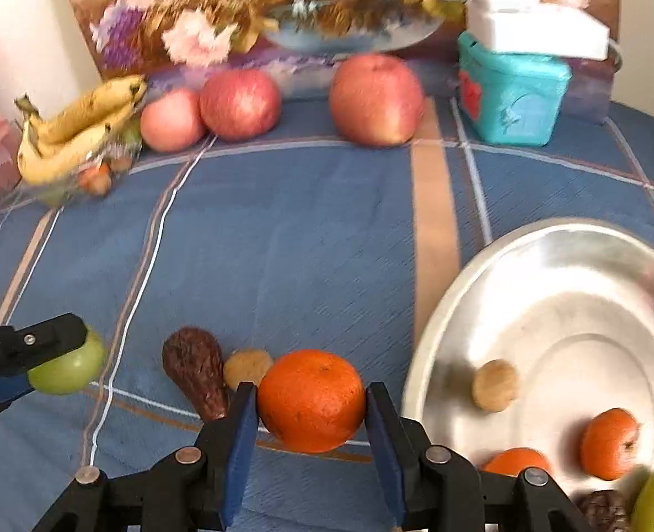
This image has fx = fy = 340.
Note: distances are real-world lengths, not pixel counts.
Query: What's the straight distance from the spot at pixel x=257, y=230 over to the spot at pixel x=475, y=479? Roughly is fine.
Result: approx. 8 in
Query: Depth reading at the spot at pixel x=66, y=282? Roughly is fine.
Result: approx. 10 in
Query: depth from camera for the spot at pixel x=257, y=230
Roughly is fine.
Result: approx. 9 in
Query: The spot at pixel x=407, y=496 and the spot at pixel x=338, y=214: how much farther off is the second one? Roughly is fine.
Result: approx. 6 in
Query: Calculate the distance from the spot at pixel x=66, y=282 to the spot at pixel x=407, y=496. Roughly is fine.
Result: approx. 13 in
